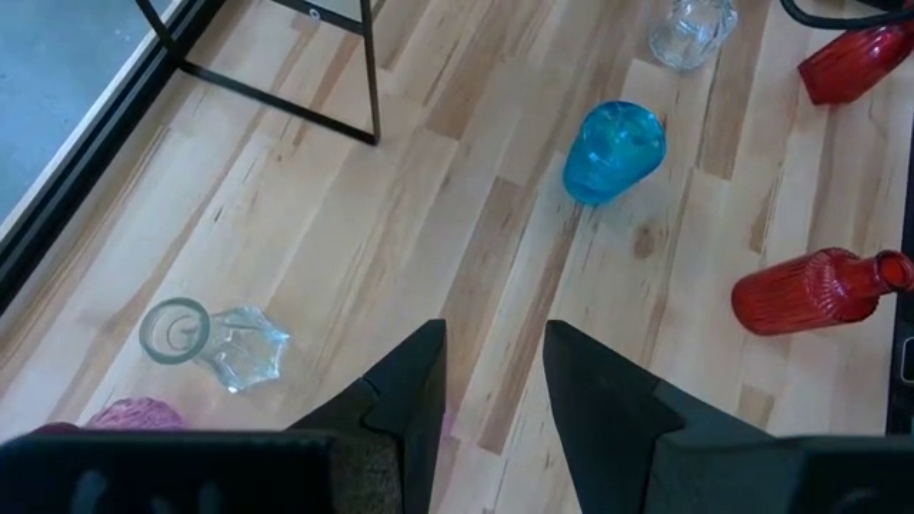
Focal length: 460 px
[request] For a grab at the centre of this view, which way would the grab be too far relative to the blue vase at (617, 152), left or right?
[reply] Left.
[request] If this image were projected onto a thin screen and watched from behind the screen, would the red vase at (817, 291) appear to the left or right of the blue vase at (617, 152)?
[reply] Left.
